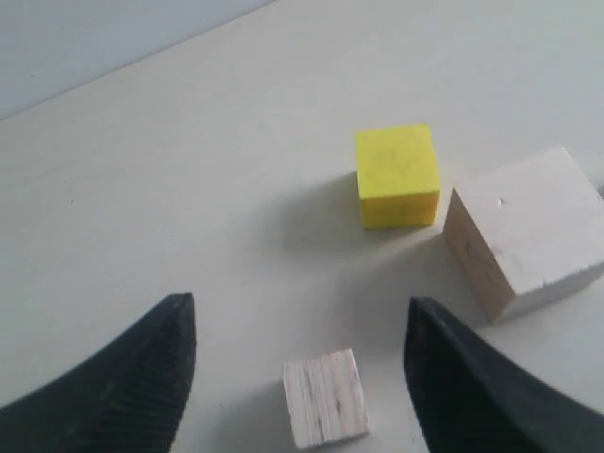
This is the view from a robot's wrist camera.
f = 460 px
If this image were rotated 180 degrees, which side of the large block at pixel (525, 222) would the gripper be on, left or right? Right
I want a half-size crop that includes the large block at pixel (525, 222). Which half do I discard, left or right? Left
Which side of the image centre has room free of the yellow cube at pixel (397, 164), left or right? Left
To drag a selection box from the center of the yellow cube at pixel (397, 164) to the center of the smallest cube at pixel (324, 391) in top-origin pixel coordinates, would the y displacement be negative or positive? Positive
